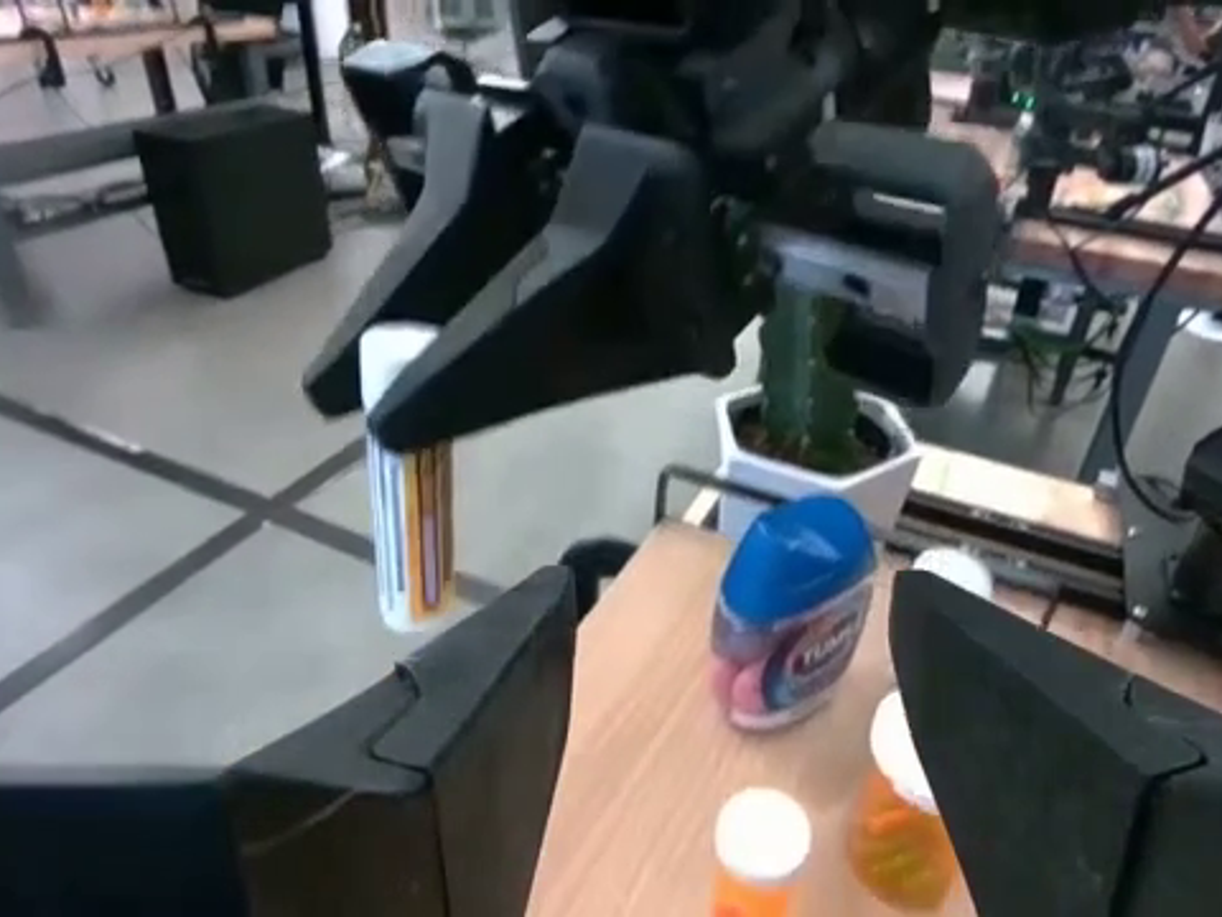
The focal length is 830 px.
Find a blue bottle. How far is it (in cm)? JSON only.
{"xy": [798, 584], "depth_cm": 30.4}
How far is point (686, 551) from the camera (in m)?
0.433
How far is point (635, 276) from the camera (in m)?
0.184
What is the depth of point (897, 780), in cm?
25.5
